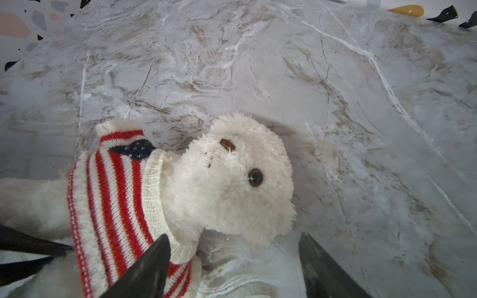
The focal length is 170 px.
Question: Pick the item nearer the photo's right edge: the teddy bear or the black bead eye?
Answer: the black bead eye

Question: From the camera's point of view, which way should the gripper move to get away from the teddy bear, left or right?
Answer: right

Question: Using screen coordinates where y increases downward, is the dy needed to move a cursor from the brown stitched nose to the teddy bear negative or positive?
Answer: positive

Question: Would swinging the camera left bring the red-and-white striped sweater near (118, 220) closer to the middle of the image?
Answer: yes

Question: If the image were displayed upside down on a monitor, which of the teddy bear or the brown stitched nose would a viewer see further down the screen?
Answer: the brown stitched nose

